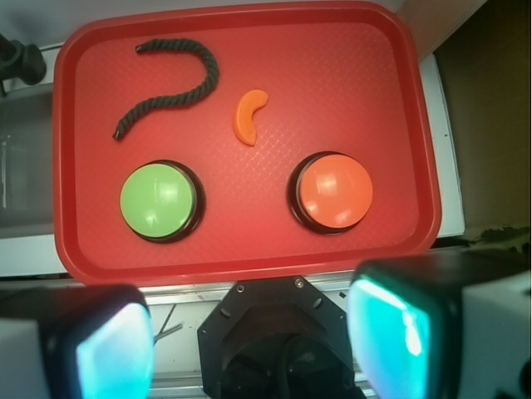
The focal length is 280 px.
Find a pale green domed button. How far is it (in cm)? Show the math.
Location: (159, 200)
Endpoints: (120, 201), (204, 201)
Apparent size = 204 − 120 = 84 px
True size ≈ 7.6 cm
Distance from the camera = focal length × true size / apparent size = 280 × 7.6 / 84 = 25.3 cm
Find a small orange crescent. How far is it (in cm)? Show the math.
Location: (248, 116)
Endpoints: (241, 140), (256, 89)
Apparent size = √((256 − 241)² + (140 − 89)²) = 53 px
True size ≈ 5.6 cm
Distance from the camera = focal length × true size / apparent size = 280 × 5.6 / 53 = 29.6 cm
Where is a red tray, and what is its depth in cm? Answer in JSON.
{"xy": [332, 67], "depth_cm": 30.0}
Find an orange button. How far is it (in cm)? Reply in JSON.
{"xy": [334, 189], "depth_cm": 25.3}
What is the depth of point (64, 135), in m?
0.28
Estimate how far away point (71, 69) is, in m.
0.29
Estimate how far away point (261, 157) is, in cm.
28.8
